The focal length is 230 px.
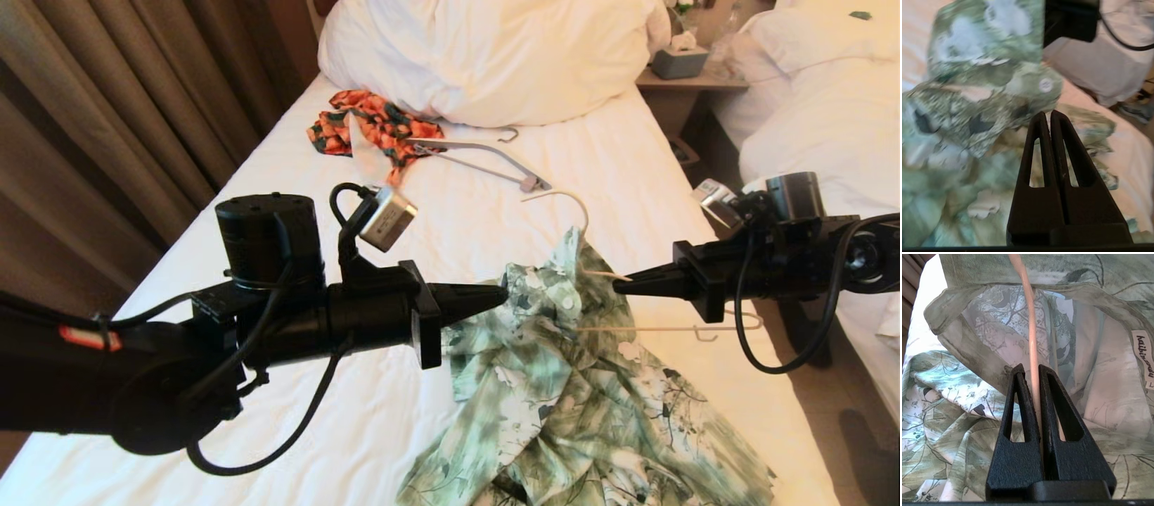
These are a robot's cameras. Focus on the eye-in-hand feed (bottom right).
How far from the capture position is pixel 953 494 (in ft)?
0.79

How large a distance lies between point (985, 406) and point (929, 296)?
495 millimetres

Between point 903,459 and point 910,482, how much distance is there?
3.1 cm

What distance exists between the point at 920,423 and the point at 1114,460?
295mm

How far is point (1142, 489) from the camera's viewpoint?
0.18 meters

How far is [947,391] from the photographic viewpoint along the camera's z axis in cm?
32.9

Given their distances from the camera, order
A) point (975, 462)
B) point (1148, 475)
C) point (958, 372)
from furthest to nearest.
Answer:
point (958, 372), point (975, 462), point (1148, 475)

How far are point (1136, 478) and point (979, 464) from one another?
0.565 ft

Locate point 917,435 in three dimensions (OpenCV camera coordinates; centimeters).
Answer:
(-16.9, 8.4, 33.4)

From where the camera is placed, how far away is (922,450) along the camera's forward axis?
0.983ft

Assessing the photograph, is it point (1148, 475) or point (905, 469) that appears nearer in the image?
point (1148, 475)

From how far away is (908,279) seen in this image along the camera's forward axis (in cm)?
123.3

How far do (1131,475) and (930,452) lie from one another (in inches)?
9.58

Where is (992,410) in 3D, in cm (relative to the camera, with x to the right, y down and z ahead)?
(-4.4, 3.7, 27.7)

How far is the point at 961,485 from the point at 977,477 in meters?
0.02

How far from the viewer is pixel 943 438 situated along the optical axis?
30.0cm

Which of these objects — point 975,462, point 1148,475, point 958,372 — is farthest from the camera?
point 958,372

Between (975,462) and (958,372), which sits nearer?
(975,462)

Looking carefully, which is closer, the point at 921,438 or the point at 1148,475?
the point at 1148,475

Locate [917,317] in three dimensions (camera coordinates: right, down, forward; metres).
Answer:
(-0.299, -0.170, 0.594)

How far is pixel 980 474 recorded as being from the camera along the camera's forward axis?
266 millimetres

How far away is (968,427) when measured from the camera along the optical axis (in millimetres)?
308

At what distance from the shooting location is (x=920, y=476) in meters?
0.28
